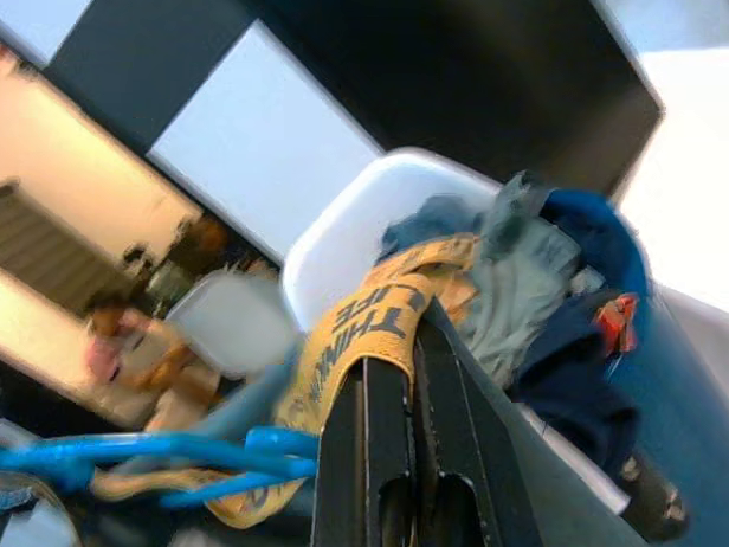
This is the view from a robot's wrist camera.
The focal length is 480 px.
The depth of the surface at 537,218 is 417 mm.
Comparing how far the surface at 604,386 and the surface at 194,194 are from the camera, the farther is the surface at 194,194.
The estimated depth of the surface at 389,413 from the camera is 75 mm.
The distance between the lens and the surface at 202,193 is 1016 mm.
In the real scene, the surface at 604,386 and the surface at 555,190 are separated by 191 mm, point to point.
Between the surface at 555,190 and the surface at 227,70, the one that lies farther from the camera is the surface at 227,70.
